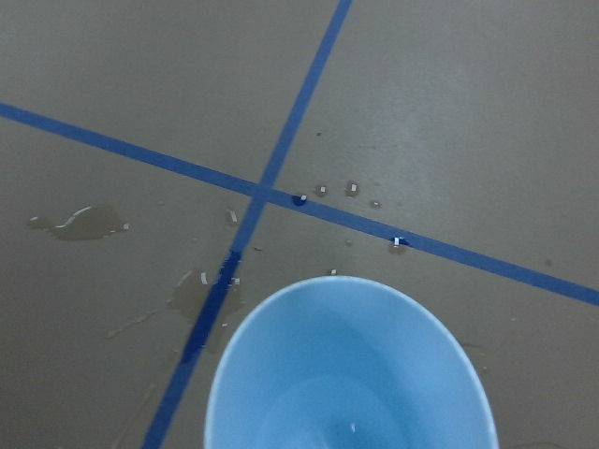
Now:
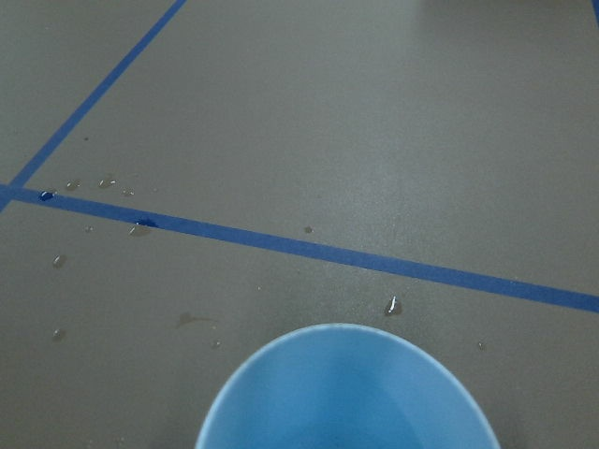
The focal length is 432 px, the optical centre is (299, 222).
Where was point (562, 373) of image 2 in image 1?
out of view
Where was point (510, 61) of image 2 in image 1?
out of view
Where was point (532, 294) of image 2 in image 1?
out of view
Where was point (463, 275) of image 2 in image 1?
out of view
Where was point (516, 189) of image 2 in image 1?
out of view
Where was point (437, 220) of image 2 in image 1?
out of view
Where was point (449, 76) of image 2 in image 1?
out of view
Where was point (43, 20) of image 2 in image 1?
out of view
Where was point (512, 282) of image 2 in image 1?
out of view
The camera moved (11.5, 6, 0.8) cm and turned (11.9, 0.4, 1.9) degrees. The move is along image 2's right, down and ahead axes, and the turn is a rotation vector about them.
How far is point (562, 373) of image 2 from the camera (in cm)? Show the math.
In image 1: out of view, so can't triangulate
Depth by eye ≈ 20.0 cm
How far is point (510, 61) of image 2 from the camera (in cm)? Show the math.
In image 1: out of view, so can't triangulate
Depth by eye ≈ 35.4 cm
